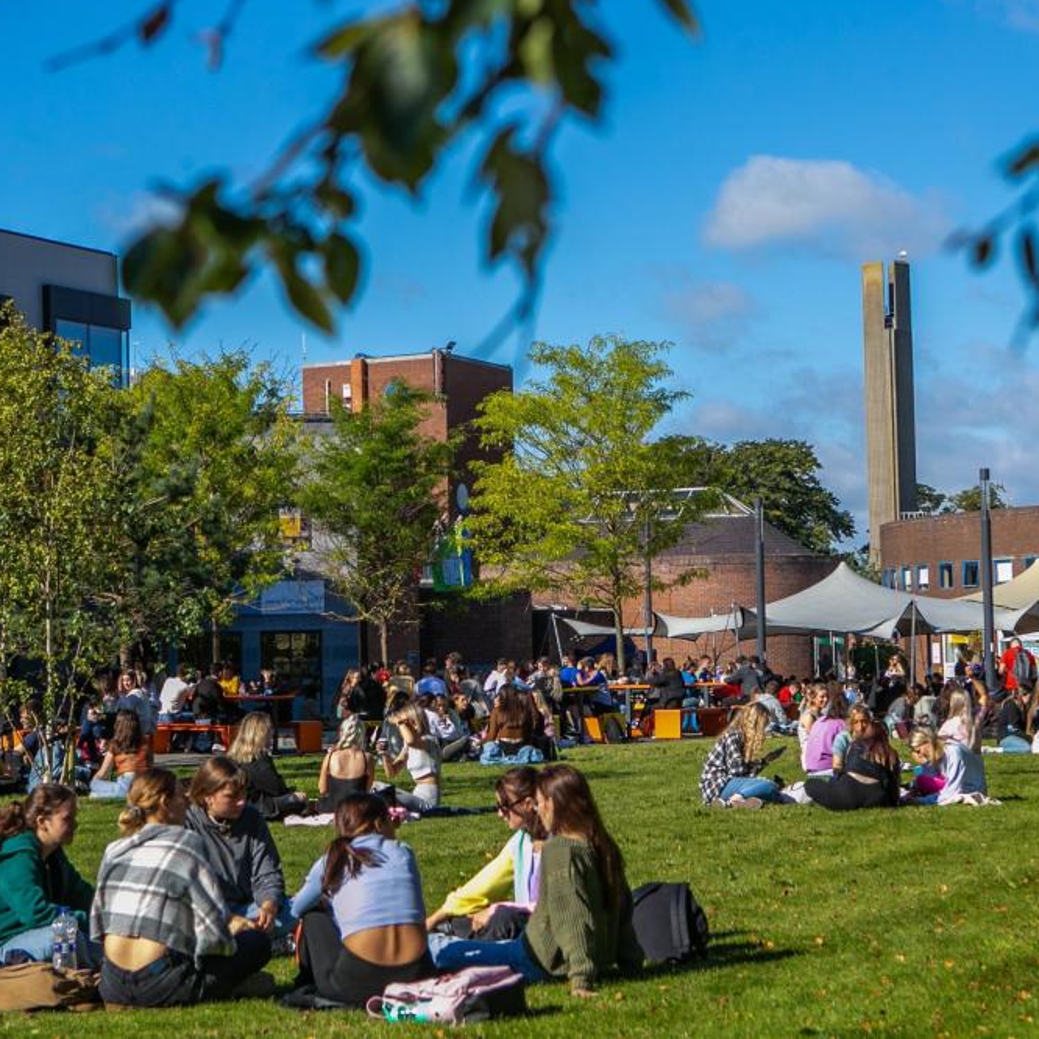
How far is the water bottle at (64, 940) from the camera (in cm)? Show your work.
Endpoints: (66, 910), (62, 969)
True span ≈ 29.9 cm
Apparent span = √((66 − 62)² + (969 − 910)²) = 59 px
Focal length ≈ 2010 px
Distance = focal length × true span / apparent span = 2010 × 29.9 / 59 = 1018.6 cm
